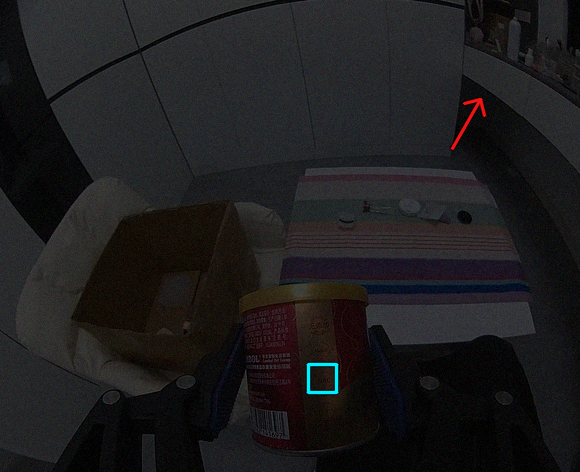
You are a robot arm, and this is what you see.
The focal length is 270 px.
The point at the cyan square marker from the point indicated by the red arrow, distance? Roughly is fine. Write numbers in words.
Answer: Two hundred fifty-eight centimetres.
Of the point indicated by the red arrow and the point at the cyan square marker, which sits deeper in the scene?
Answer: The point indicated by the red arrow.
